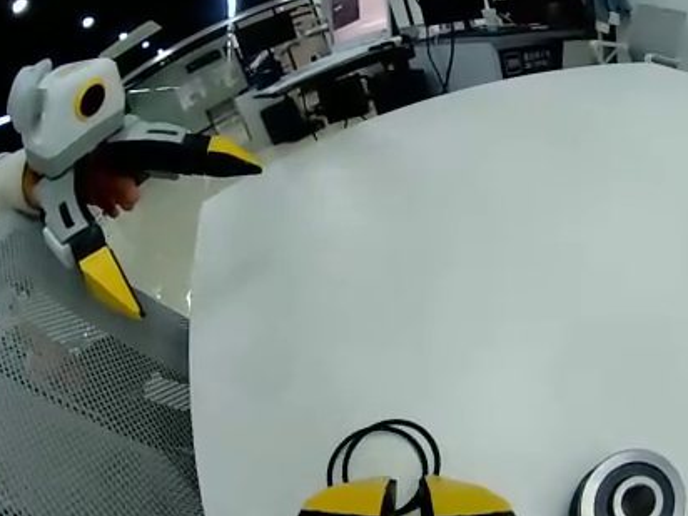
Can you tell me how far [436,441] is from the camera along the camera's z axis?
12.7 centimetres

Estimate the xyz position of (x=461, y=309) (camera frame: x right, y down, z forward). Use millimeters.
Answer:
(62, 27, 178)

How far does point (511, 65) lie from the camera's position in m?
1.704

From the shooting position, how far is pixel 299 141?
3.648 metres

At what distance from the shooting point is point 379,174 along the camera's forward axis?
35.2 centimetres

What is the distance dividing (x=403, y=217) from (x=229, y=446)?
200 mm

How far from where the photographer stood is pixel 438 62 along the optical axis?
2.089 m

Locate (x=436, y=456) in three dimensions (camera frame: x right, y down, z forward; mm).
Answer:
(36, 79, 122)

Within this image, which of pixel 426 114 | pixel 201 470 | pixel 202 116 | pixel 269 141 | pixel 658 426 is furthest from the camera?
pixel 202 116

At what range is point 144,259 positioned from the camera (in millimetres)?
2653

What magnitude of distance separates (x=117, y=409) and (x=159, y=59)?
247.57 inches

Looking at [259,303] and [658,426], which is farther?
[259,303]

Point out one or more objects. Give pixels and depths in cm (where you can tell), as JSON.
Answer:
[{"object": "mesh-backed chair", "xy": [32, 455]}, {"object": "dark hub", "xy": [630, 508], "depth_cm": 6.1}]

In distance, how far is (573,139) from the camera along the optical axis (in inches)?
11.69

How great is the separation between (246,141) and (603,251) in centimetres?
469.9

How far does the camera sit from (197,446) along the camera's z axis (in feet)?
0.555

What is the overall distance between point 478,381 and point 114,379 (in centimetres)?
22.7

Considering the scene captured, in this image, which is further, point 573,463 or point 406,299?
point 406,299
